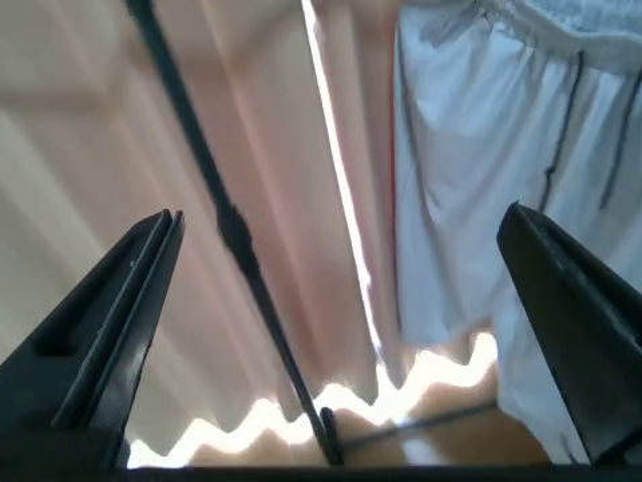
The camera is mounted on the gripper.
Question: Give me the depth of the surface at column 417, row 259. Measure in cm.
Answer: Around 63 centimetres.

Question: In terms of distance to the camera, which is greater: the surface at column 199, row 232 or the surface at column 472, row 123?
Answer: The surface at column 199, row 232 is farther.

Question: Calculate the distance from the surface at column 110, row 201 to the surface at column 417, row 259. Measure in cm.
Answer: Approximately 43 centimetres.

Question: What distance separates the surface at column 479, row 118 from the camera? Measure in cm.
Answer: 43 centimetres from the camera.

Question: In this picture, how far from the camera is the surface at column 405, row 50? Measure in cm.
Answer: It's roughly 44 centimetres from the lens.

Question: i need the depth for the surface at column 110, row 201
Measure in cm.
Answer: 59 centimetres.

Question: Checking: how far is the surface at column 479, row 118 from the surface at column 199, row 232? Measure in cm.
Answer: 42 centimetres or so.

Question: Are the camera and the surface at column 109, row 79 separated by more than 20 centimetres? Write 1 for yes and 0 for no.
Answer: 1

